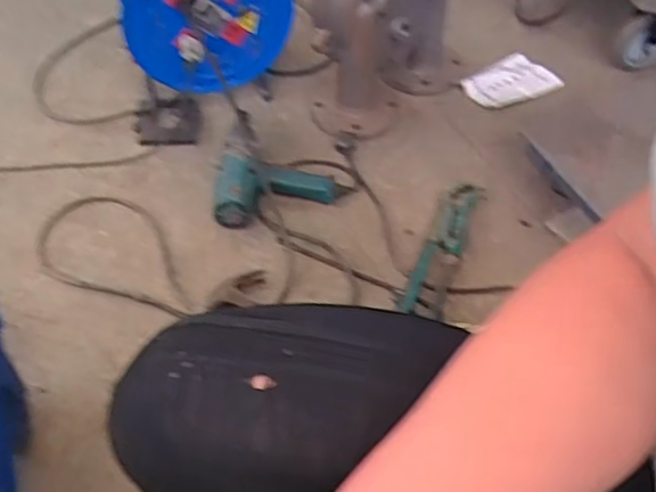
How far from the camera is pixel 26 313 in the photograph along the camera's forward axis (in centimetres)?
96.0

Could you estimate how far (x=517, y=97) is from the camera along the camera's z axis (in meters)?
1.338

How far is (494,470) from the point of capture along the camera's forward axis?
0.321 metres

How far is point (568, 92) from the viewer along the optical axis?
51.59 inches

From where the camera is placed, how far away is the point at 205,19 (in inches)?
44.20

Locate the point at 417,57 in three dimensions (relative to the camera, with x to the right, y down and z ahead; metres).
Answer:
(0.171, -0.363, 1.262)

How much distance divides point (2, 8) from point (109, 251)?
97.7 centimetres

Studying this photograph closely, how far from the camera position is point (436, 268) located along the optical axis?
40.10 inches

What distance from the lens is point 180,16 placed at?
110.7 cm

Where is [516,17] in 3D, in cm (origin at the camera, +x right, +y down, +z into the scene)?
(41.4, -50.3, 145.7)

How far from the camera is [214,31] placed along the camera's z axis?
3.756ft

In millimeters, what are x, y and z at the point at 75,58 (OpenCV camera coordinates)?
(-544, -404, 1371)

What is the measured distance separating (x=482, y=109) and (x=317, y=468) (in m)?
1.029

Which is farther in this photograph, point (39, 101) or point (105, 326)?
point (39, 101)

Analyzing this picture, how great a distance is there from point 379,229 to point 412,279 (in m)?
0.113

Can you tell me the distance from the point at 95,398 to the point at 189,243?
29.6 centimetres

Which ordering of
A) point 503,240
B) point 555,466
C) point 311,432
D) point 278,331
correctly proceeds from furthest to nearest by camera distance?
point 503,240 → point 278,331 → point 311,432 → point 555,466

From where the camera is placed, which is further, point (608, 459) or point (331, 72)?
point (331, 72)

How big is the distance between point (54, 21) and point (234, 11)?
27.36 inches

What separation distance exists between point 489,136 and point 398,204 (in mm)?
251

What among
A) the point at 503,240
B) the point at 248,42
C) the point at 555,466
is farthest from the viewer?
the point at 248,42

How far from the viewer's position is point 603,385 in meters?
0.338

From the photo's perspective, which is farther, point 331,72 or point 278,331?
point 331,72
